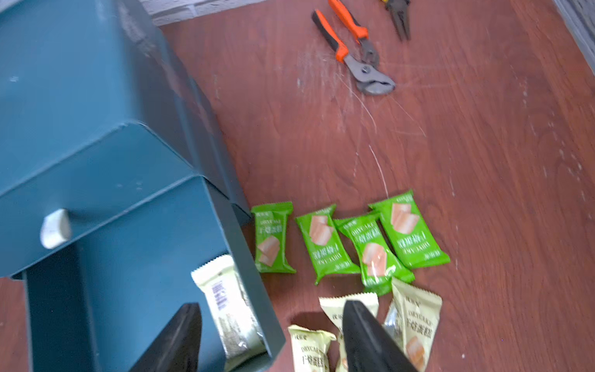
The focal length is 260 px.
(1) In this image, which is closer: the point at (84, 179) or the point at (492, 305)? Use a full sentence.
Solution: Comparing the point at (84, 179) with the point at (492, 305), the nearer to the camera is the point at (84, 179).
(2) How far away from the viewer does the point at (556, 219) sit (mm)? Tell me briefly.
Solution: The point at (556, 219) sits 285mm from the camera.
(3) Tell me if the point at (419, 112) is beyond 260mm from the camera.
Solution: yep
(4) What is the distance between the camera and the point at (194, 135) (mm)? Tell me briefly.
Solution: The point at (194, 135) sits 229mm from the camera.
(5) What's the distance to the point at (418, 362) from the camera position (mm)? Tell me briefly.
Solution: The camera is separated from the point at (418, 362) by 249mm.
